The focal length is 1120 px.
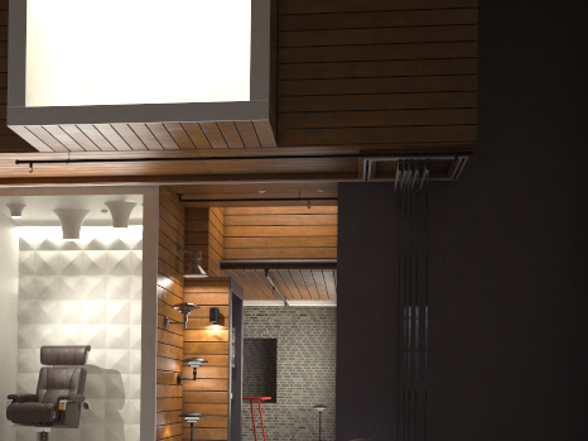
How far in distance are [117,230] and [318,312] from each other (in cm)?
814

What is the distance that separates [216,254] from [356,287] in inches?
112

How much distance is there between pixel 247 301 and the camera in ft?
60.2

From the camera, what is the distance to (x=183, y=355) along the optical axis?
12.1 metres

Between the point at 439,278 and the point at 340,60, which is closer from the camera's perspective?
the point at 340,60

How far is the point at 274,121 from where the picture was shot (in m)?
9.17

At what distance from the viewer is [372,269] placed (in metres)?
10.6

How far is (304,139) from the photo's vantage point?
9344 millimetres

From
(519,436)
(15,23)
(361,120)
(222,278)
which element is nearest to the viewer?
(15,23)

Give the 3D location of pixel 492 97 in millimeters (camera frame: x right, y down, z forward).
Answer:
(1806, -1098, 10747)

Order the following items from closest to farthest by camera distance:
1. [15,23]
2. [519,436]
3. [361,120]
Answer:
[15,23], [361,120], [519,436]

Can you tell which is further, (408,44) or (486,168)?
(486,168)

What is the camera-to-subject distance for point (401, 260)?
9.90 metres

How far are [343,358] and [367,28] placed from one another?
2984mm

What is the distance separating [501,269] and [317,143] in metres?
2.34

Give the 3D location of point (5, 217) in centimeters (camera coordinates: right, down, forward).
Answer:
(-309, -4, 1189)

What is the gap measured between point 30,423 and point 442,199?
4745 millimetres

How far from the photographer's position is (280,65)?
9.45 m

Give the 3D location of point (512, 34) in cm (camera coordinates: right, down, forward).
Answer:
(198, -167, 1083)

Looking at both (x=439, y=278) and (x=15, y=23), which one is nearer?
(x=15, y=23)

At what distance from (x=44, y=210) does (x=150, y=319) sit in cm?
195

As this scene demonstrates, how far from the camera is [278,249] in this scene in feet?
44.8

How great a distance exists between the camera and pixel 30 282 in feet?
40.3
